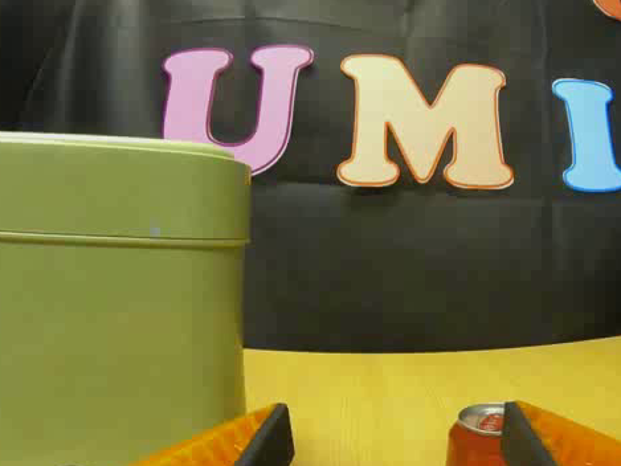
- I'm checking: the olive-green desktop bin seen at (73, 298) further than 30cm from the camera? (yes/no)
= No
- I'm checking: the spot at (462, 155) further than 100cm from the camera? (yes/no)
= No
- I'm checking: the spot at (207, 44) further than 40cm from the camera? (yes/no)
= Yes
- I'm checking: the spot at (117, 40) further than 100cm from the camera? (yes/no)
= No
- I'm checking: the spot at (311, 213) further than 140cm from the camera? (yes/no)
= No
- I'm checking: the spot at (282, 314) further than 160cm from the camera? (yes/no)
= No
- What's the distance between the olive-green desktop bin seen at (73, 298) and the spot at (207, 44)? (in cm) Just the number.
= 74.0
